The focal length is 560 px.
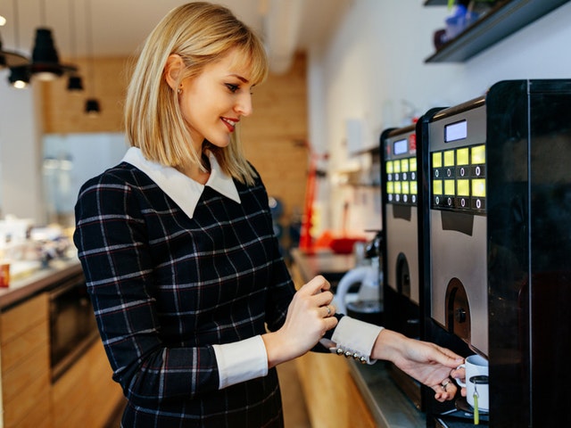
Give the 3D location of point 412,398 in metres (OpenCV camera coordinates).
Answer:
(0.26, 0.38, 1.16)

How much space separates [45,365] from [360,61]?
10.3ft

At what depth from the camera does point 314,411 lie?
286cm

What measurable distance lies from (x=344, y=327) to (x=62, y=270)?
2158 mm

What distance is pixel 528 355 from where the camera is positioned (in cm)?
81

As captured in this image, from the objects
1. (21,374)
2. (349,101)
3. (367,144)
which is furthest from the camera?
(349,101)

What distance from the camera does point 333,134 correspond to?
6.25m

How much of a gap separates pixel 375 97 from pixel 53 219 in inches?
202

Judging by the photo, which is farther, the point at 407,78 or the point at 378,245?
the point at 407,78

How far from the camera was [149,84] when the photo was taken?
1.10m

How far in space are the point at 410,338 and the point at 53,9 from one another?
5.28 metres

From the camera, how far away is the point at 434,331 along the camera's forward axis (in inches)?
42.9

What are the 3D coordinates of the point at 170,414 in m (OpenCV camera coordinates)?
(-0.23, 0.39, 1.11)

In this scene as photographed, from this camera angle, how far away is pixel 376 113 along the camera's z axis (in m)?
3.95

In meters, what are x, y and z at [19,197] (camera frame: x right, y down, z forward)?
(-3.40, -0.21, 7.21)

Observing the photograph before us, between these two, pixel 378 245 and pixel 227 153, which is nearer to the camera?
pixel 227 153

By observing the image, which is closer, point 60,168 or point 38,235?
point 38,235

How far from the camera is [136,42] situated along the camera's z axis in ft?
22.2

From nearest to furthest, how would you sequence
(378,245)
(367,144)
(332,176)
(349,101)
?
(378,245), (367,144), (349,101), (332,176)

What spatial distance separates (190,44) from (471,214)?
611 mm

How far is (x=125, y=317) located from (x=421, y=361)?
554mm

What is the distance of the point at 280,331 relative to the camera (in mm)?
989

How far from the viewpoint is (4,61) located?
287cm
